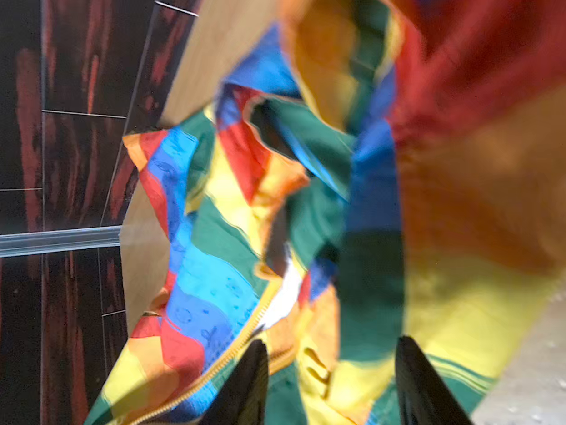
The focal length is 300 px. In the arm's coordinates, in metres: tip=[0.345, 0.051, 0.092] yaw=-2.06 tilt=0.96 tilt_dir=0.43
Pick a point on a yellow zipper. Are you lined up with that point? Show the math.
Yellow zipper: pixel (274, 285)
Spot straight below the gripper: (322, 354)
Offset right in the picture ≈ -0.128 m
Offset up in the picture ≈ -0.016 m, ignoring height (the point only appears above the landing spot because of the viewpoint)
Picture right, in the arm's axes = (cos(yaw), sin(yaw)) = (cos(-2.06), sin(-2.06)) = (-0.470, -0.883)
Picture up, in the arm's axes = (-sin(yaw), cos(yaw)) = (0.883, -0.470)
Move = offset right × picture right + offset up × picture up = -0.128 × (-0.470, -0.883) + (-0.016) × (0.883, -0.470) = (0.046, 0.121) m
Target = tip + move = (0.345, 0.051) + (0.046, 0.121) = (0.391, 0.172) m
Distance to move = √(0.046² + 0.121²) = 0.129 m
Lined up (within 0.02 m)? 0.129 ≥ 0.02, so no
